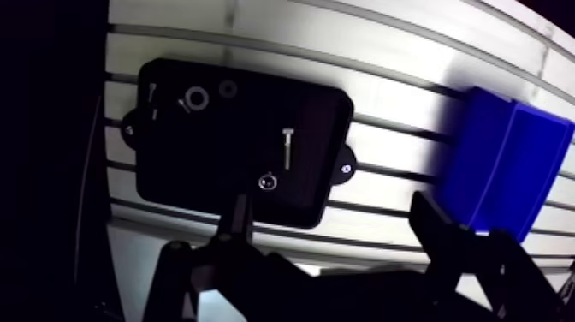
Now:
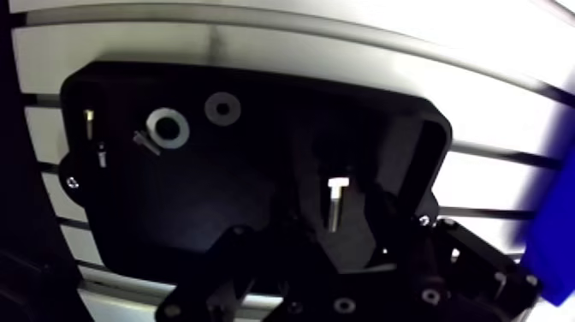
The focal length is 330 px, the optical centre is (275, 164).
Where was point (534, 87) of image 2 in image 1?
[423, 86]
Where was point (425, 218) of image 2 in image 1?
[348, 167]
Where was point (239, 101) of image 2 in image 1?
[236, 85]
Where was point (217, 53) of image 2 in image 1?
[228, 60]
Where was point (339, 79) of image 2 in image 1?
[291, 76]
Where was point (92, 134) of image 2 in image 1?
[151, 99]
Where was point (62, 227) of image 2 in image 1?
[108, 169]
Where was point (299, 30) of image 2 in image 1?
[271, 50]
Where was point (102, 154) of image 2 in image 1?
[155, 110]
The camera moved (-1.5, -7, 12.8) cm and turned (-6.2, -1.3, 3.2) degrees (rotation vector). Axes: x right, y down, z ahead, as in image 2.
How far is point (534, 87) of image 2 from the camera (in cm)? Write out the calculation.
Same point in image 1: (423, 86)
Lens distortion: too large to triangulate
Depth by eye ≈ 15.5 cm
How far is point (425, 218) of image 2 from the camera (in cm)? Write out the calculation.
Same point in image 1: (348, 167)
Lens distortion: too large to triangulate
Depth by eye ≈ 19.0 cm
